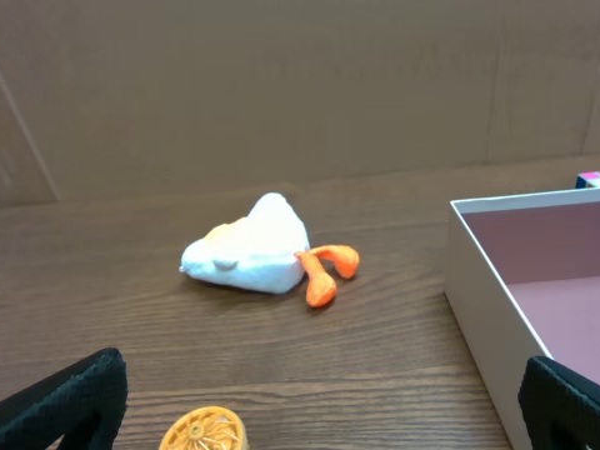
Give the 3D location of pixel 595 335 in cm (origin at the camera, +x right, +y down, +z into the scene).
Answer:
(22.5, 8.4, 29.2)

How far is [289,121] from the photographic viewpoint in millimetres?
579

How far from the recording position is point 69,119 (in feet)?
1.94

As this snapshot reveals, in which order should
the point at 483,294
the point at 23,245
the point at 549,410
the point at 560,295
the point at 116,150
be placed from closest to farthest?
the point at 549,410, the point at 483,294, the point at 560,295, the point at 23,245, the point at 116,150

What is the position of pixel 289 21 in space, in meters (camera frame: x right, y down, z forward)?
(-0.013, -0.257, 0.514)

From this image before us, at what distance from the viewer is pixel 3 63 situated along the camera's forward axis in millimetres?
555

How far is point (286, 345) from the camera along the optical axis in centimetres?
33.0

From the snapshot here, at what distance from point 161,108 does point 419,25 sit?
362 mm

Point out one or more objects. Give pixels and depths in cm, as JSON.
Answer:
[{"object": "yellow wheel-shaped disc", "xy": [203, 430], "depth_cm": 24.8}, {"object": "brown cardboard wall", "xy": [301, 88], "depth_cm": 55.5}]

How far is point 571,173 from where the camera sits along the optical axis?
53.5 centimetres

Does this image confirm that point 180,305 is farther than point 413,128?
No

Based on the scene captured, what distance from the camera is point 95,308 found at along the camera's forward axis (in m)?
0.41

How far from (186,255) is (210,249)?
0.03 m

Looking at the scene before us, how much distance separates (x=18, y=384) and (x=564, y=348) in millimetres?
423

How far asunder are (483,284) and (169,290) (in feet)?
0.98

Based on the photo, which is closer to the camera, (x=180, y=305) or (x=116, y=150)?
(x=180, y=305)

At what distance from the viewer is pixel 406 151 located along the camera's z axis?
1.949 ft

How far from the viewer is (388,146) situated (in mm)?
592
